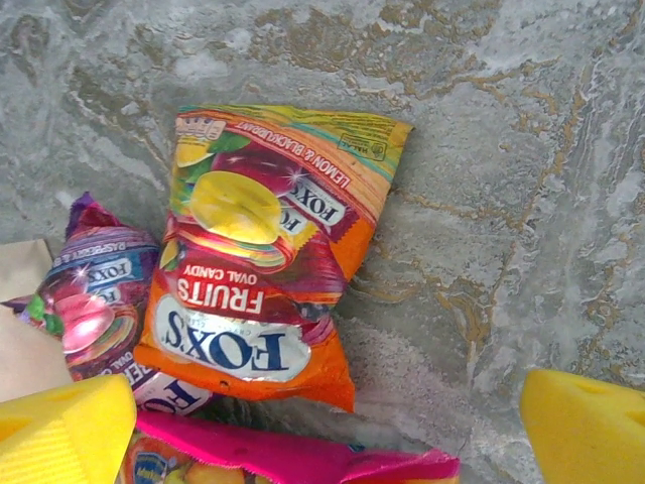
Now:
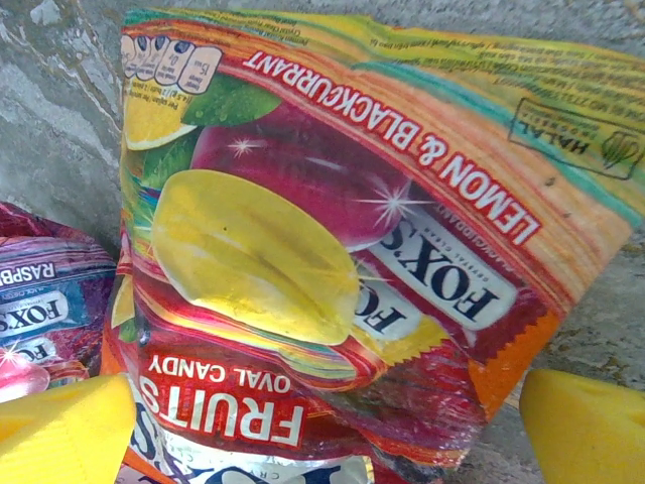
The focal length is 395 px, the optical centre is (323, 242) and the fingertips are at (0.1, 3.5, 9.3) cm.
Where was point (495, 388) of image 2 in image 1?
[344, 257]
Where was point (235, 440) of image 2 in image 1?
[227, 310]
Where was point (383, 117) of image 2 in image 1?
[291, 144]
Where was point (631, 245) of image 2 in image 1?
[409, 197]
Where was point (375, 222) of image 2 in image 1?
[287, 184]
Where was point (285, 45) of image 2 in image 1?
[254, 118]
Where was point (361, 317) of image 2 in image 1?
[282, 224]
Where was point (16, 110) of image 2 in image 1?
[102, 162]
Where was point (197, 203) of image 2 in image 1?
[212, 185]
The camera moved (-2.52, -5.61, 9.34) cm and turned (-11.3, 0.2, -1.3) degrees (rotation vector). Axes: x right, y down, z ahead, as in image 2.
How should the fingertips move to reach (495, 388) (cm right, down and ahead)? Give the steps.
Same point in image 1: (344, 257)
Lens distortion: small
With the camera's turn undone = (344, 257) rotated by (11.3, -0.2, 1.3) degrees = (343, 179)
Shift in y = 179 − 388 = -209 px
Pixels from centre = 179 − 242 = -63 px
Depth = (focal length × move down − pixels from centre × move ahead) / shift = (395 × (-5.61) − (-63) × 9.34) / (-209) = (-2215.95 − (-588.42)) / (-209) = -1627.53 / (-209) = 7.8 cm
Right of the camera = (x − centre x) × depth / focal length = (495 − 323) × 7.8 / 395 = 3.4 cm
Down from the camera = (y − centre y) × depth / focal length = (388 − 242) × 7.8 / 395 = 2.9 cm
Offset = (right, down, depth) − fingertips = (3.4, 2.9, 7.8) − (0.1, 3.5, 9.3) = (3.3, -0.6, -1.5) cm
Would closing now pinch that exact spot? maybe
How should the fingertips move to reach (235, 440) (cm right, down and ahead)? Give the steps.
Same point in image 1: (227, 310)
Lens distortion: small
With the camera's turn undone = (227, 310) rotated by (11.3, -0.2, 1.3) degrees = (226, 229)
Shift in y = 229 − 440 = -211 px
Pixels from centre = 229 − 242 = -13 px
Depth = (focal length × move down − pixels from centre × move ahead) / shift = (395 × (-5.61) − (-13) × 9.34) / (-211) = (-2215.95 − (-121.42)) / (-211) = -2094.53 / (-211) = 9.9 cm
Right of the camera = (x − centre x) × depth / focal length = (235 − 323) × 9.9 / 395 = -2.2 cm
Down from the camera = (y − centre y) × depth / focal length = (440 − 242) × 9.9 / 395 = 5.0 cm
Offset = (right, down, depth) − fingertips = (-2.2, 5.0, 9.9) − (0.1, 3.5, 9.3) = (-2.3, 1.5, 0.6) cm
Would closing now pinch that exact spot? maybe
